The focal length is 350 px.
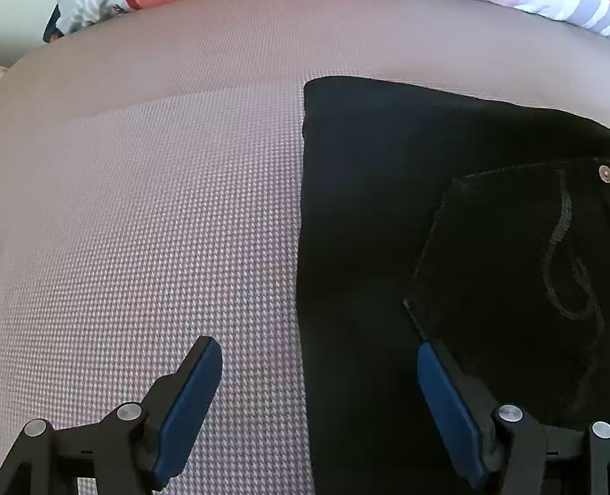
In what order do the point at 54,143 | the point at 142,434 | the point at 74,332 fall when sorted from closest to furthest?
the point at 142,434, the point at 74,332, the point at 54,143

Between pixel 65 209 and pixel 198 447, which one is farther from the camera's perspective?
pixel 65 209

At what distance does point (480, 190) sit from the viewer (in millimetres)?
133

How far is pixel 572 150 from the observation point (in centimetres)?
13.2

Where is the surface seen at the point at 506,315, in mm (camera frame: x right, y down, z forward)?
(77, 26, 116)

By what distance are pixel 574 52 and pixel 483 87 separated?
0.25 metres

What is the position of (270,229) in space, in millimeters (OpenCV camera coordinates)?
(-18, -9, 179)

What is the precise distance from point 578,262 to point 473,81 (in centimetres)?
19.7

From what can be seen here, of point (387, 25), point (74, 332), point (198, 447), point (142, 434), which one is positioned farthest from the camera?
point (387, 25)

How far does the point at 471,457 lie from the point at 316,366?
0.07 metres

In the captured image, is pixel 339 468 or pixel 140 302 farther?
pixel 140 302

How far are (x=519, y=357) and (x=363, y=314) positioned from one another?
0.06m

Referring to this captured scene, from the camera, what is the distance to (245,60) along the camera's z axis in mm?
266

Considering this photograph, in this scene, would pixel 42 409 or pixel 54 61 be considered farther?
pixel 54 61

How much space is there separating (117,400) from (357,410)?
11.1cm

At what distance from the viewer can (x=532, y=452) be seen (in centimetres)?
5.2

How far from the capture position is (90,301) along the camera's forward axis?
0.532ft

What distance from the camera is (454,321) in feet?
0.39

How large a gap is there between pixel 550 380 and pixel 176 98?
11.52 inches

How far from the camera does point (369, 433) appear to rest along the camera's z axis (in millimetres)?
108

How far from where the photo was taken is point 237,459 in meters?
0.12

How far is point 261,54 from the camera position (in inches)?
10.64

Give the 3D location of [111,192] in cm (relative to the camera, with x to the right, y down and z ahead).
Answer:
(-12.5, -3.6, 19.9)
